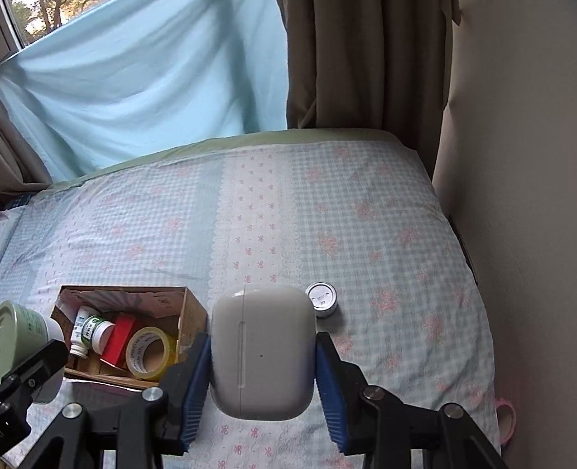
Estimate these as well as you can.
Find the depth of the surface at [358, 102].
Approx. 30.0in
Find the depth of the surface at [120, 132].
Approx. 37.4in
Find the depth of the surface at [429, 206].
Approx. 23.0in
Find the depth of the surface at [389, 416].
Approx. 2.4in
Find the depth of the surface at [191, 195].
Approx. 26.4in
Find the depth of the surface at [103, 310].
Approx. 18.5in
